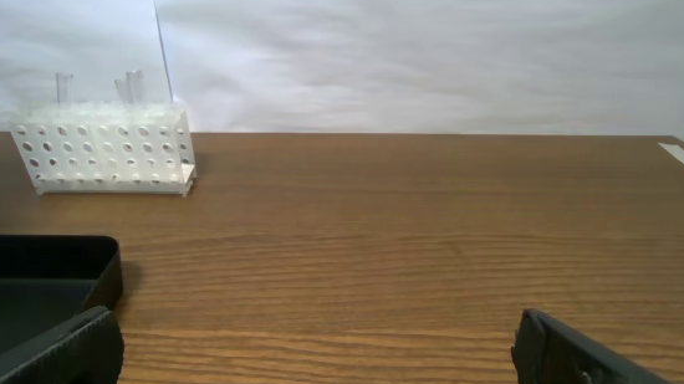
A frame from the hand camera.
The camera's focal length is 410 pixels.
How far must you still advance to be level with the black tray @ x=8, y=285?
0.194m along the approach axis.
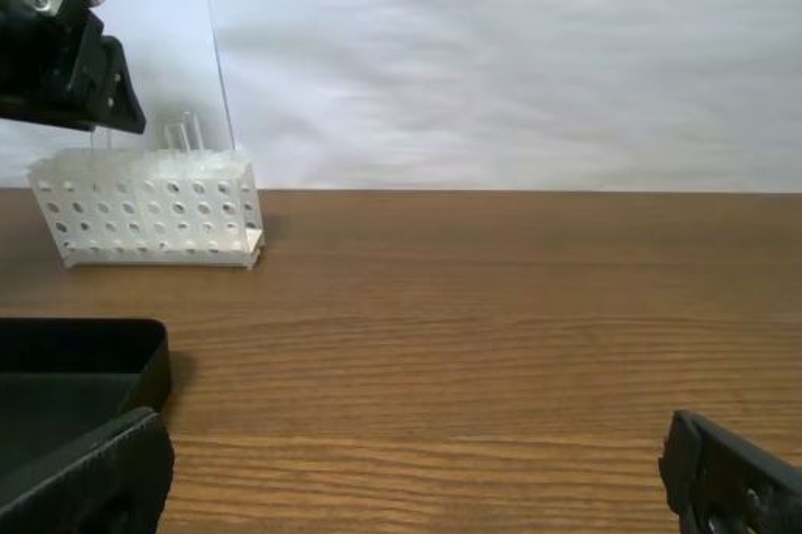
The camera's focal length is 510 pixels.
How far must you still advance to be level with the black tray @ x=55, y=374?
0.199m along the approach axis.
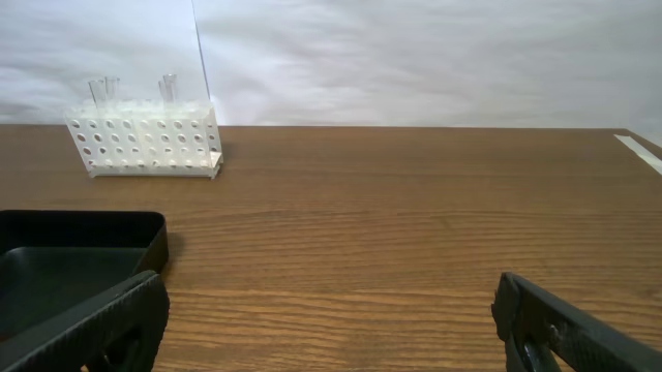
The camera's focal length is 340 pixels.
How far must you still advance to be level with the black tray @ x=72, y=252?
0.194m along the approach axis.
